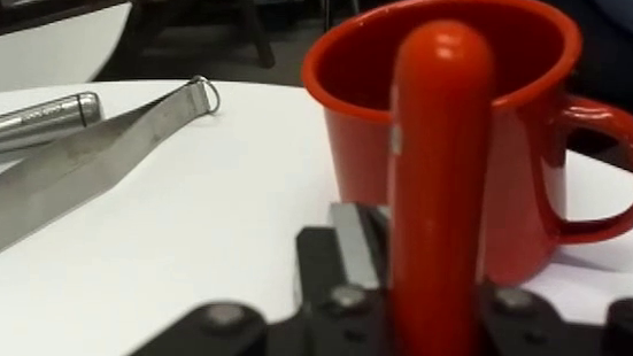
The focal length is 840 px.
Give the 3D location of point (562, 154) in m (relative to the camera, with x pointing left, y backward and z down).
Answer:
(-0.081, -0.293, -0.008)

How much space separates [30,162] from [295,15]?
216.8 cm

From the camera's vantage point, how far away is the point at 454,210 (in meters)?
0.115

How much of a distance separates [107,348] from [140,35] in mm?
1470

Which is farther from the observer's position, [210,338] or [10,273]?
[10,273]

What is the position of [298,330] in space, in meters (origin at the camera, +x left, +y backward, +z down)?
(0.003, -0.129, 0.023)

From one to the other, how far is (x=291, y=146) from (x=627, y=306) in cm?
28.9

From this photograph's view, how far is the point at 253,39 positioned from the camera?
2.307 metres

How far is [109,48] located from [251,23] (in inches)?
35.54

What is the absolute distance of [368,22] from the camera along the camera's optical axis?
328 mm

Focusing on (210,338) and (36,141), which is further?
(36,141)

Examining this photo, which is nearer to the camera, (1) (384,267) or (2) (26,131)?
(1) (384,267)

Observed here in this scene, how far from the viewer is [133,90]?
506 millimetres

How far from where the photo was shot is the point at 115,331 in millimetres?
323

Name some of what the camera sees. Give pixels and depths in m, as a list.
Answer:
- red spoon handle (442, 153): 0.112 m

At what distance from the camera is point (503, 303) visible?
0.131 m

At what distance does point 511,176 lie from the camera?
276 millimetres

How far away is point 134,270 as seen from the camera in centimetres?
35.4
